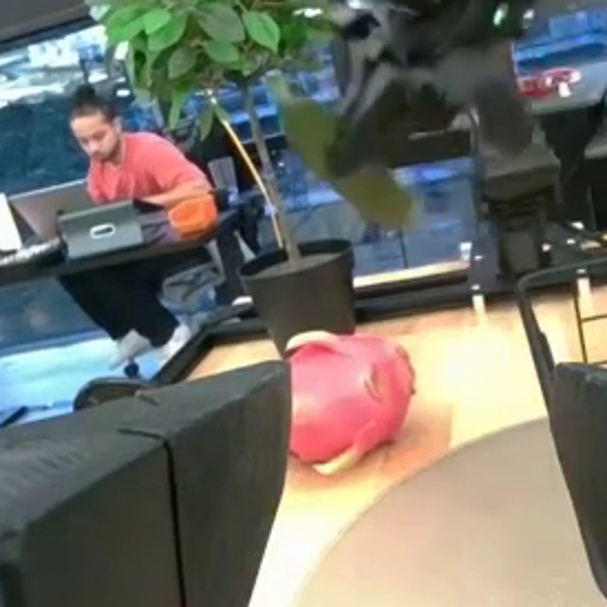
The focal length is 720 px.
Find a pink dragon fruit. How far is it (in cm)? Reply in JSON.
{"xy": [352, 374], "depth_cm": 52.1}
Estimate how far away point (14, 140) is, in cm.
385.3
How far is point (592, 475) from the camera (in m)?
0.096
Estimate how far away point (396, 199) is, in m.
0.466
